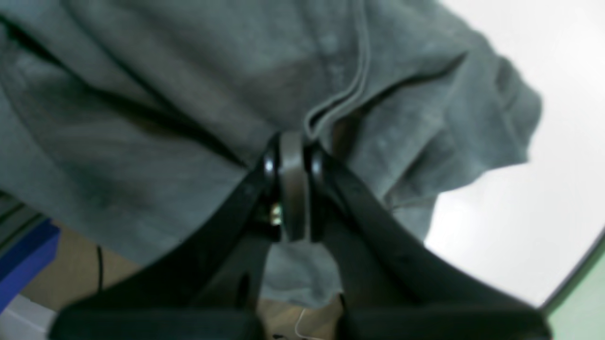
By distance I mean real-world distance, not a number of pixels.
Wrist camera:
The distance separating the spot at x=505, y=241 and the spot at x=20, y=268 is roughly 410 millimetres.
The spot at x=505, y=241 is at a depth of 176 millimetres.
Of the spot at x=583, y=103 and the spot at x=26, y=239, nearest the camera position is the spot at x=583, y=103.
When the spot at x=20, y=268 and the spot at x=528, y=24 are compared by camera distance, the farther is the spot at x=20, y=268.
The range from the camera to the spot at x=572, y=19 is 125 millimetres.
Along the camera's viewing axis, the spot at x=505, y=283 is 193 millimetres out.
